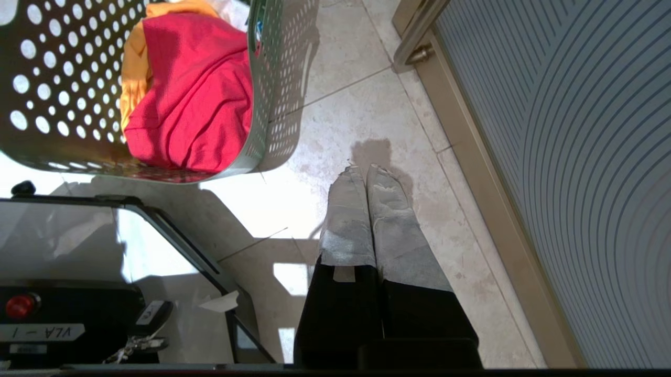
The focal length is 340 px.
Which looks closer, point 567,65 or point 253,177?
point 567,65

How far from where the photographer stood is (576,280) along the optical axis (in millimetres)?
510

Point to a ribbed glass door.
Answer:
(577, 156)

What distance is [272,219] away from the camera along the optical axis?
67.3 centimetres

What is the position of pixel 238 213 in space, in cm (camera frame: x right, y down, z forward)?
(-19.3, 4.9, 66.8)

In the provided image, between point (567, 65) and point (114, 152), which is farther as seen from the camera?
point (114, 152)

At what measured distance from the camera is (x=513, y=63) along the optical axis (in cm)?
44.5

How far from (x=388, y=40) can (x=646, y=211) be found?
0.531 meters

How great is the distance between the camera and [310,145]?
0.680 metres

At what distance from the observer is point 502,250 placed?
2.252 ft

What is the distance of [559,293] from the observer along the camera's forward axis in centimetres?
56.9

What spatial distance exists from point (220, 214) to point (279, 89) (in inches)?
10.79

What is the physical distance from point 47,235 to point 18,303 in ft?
0.264

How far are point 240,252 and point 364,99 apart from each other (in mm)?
396

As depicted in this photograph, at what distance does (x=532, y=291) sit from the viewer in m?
0.643

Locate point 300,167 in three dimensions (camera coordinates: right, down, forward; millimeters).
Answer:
(-73, -43, 678)

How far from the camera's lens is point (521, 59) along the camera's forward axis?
1.403 ft

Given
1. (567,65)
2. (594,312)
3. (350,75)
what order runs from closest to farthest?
(567,65) < (594,312) < (350,75)
